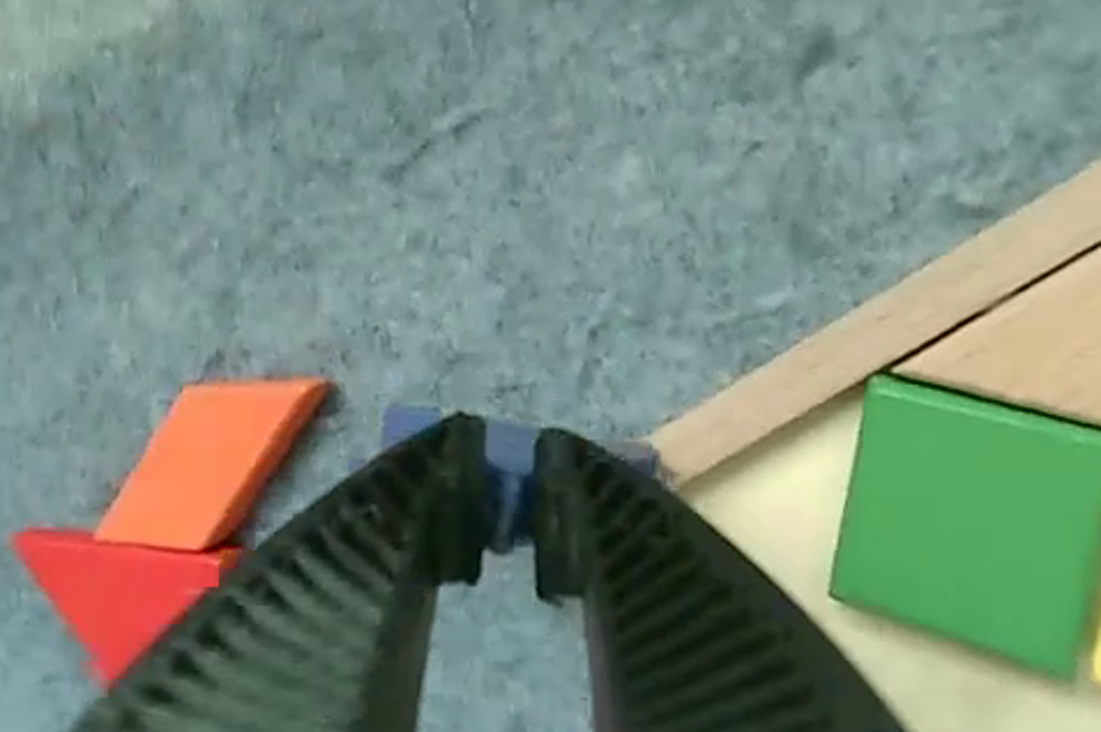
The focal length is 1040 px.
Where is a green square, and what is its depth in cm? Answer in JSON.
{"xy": [977, 514], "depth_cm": 15.0}
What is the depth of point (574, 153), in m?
0.19
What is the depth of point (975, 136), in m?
0.16
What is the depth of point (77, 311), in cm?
25.0
